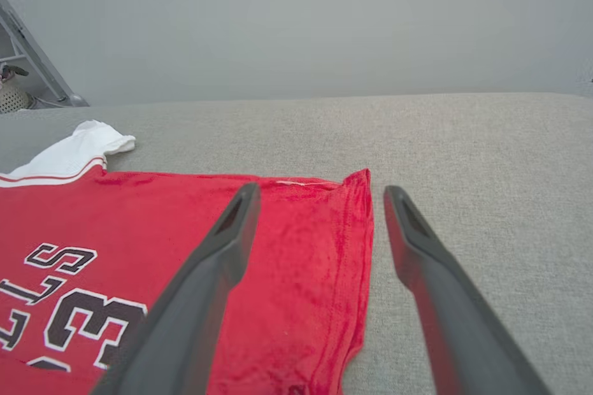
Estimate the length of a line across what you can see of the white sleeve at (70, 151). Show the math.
Real size ≈ 13.2 cm
Endpoints: (11, 178), (117, 131)
Size in pixels = √((117 - 11)² + (178 - 131)²) = 116 px
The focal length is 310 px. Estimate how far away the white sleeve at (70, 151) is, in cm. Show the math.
Depth = focal length · real size / size in pixels = 310 · 13.2 / 116 = 35.3 cm
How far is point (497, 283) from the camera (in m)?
0.211
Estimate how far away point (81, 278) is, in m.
0.250
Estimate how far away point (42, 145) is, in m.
0.419
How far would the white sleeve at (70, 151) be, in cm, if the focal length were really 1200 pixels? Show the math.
Depth = focal length · real size / size in pixels = 1200 · 13.2 / 116 = 136.6 cm
